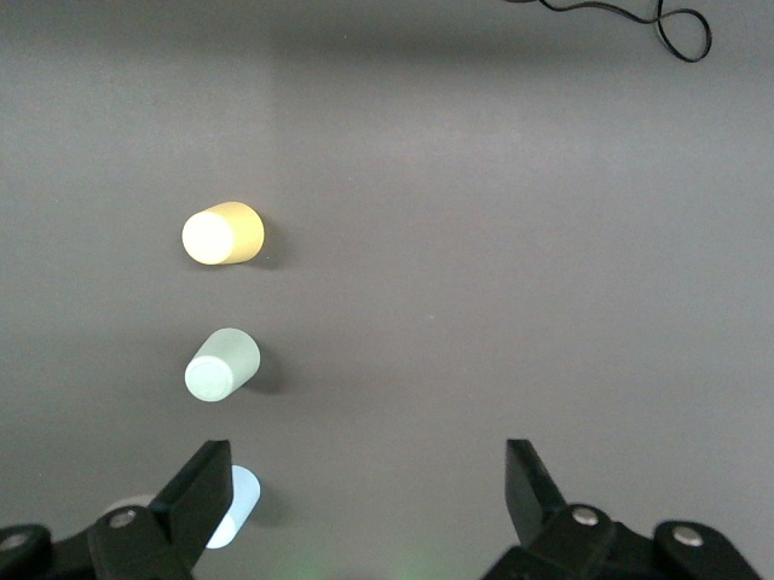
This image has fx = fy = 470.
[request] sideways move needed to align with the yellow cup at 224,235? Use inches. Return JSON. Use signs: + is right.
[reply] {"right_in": -6.4}
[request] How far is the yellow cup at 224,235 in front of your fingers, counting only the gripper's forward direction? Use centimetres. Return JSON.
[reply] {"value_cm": 35.0}
